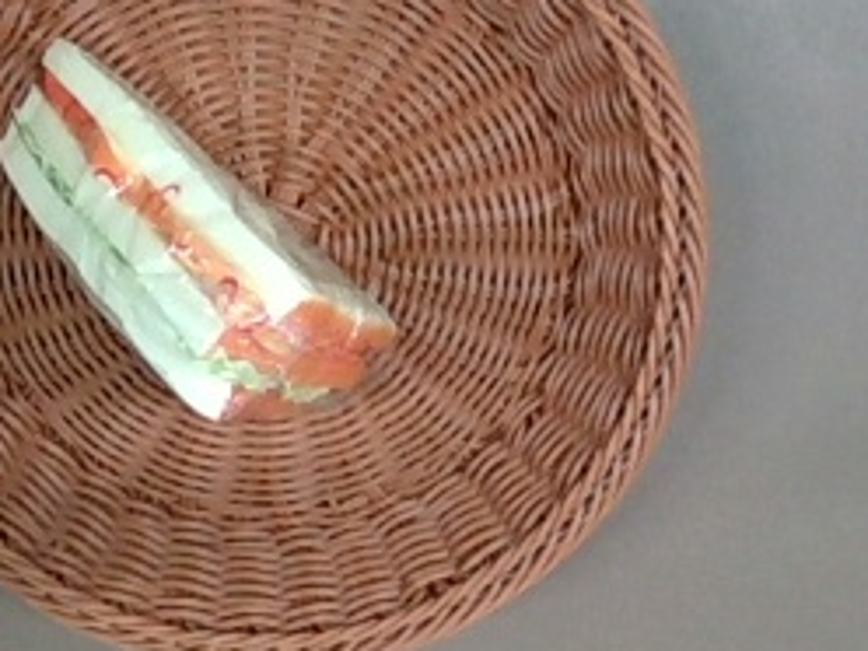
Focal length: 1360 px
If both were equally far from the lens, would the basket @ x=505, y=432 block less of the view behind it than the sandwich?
no
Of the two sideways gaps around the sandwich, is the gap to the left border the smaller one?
yes
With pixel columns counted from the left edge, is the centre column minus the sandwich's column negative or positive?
positive
